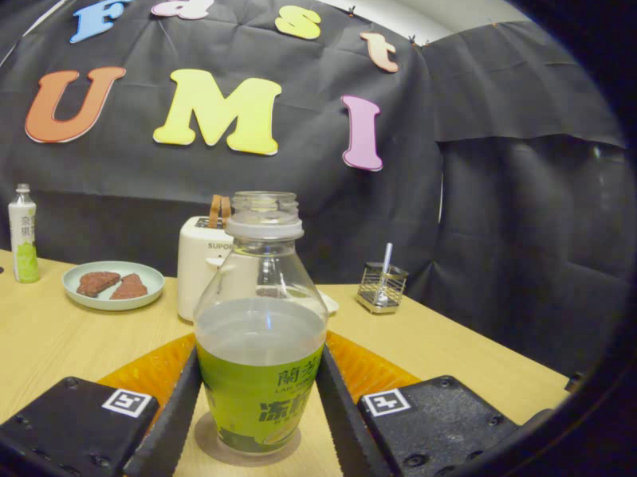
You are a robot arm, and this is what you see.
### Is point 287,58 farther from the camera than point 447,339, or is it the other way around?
point 287,58

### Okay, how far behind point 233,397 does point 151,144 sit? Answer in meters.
0.370m

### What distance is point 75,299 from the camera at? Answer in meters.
0.243m

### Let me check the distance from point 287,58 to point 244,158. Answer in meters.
0.429m

